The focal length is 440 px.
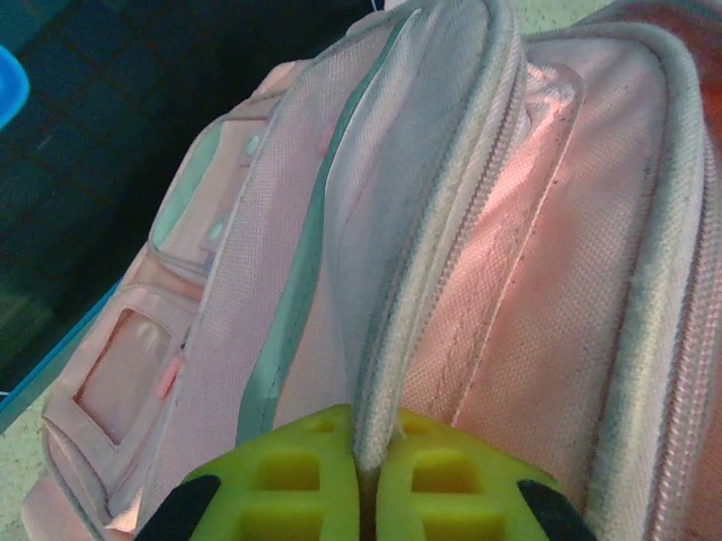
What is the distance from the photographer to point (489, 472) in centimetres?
6.4

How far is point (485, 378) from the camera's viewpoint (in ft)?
0.314

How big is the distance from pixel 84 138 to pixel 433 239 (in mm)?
337

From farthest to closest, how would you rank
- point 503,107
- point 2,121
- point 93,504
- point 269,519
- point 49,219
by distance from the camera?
point 49,219 > point 2,121 > point 93,504 > point 503,107 > point 269,519

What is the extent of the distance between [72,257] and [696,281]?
0.416 meters

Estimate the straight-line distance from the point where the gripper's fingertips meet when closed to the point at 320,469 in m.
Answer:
0.028

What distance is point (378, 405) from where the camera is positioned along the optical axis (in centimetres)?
6.9

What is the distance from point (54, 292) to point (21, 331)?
0.044 metres

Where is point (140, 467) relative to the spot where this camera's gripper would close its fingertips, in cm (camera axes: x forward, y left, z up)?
(15.7, 12.8, -7.9)

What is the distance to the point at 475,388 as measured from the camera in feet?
0.314

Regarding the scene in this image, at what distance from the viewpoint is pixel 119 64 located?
30.4 centimetres

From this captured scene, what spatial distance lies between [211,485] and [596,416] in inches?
2.65

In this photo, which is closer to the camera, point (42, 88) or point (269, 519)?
point (269, 519)

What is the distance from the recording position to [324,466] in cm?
6.7

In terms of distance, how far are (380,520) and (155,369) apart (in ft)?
0.901

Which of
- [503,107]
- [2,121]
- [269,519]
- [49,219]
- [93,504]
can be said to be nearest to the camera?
[269,519]

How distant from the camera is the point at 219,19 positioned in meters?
0.334

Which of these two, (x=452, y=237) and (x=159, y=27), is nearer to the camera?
(x=452, y=237)

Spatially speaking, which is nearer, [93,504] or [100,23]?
[93,504]

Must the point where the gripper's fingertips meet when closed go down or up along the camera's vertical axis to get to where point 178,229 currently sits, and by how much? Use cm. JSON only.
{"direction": "up", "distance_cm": 6.3}

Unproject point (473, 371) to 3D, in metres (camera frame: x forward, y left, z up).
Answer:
(0.097, -0.025, -0.022)

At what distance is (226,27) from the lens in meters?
0.342

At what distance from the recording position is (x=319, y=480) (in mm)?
64

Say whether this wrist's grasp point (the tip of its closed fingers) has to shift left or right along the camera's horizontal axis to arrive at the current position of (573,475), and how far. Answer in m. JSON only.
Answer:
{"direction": "right", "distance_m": 0.037}

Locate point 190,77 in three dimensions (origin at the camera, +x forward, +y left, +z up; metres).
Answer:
(0.345, 0.135, 0.153)

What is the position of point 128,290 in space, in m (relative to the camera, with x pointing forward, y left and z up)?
(0.317, 0.169, -0.015)

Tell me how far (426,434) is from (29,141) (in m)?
0.341
